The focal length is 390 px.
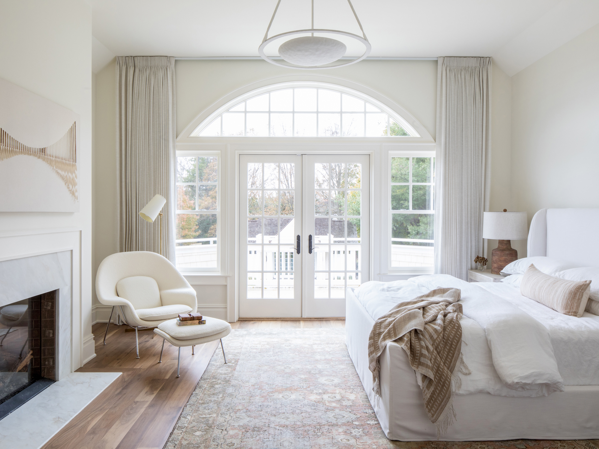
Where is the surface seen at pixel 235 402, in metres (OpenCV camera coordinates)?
(-0.41, 1.15, 2.53)

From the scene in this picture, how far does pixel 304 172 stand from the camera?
457 cm

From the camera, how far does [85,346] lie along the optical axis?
3251 mm

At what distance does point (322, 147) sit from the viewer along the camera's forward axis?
4475mm

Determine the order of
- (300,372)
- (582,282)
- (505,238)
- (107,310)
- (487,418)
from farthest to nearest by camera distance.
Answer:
(107,310), (505,238), (300,372), (582,282), (487,418)

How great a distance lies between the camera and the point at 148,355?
340cm

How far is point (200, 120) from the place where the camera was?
446 centimetres

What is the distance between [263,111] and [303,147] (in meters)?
0.66

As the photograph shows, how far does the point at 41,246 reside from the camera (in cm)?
267

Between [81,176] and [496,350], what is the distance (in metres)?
3.15

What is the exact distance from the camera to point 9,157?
2.35m

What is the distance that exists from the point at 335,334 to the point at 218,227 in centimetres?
178

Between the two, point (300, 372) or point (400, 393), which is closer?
point (400, 393)

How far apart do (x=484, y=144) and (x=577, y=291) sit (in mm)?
2348

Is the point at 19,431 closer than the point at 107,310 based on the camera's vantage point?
Yes

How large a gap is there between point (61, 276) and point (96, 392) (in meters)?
0.87

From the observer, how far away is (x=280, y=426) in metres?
2.23

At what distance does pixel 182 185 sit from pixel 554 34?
13.2ft

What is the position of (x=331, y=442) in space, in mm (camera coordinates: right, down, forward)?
(174, 1160, 2082)

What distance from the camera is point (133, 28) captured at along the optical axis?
12.2 feet

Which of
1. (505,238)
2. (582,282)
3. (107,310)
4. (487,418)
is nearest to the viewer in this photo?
(487,418)

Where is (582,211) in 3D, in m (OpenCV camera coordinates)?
(2.29, -0.11, 3.11)
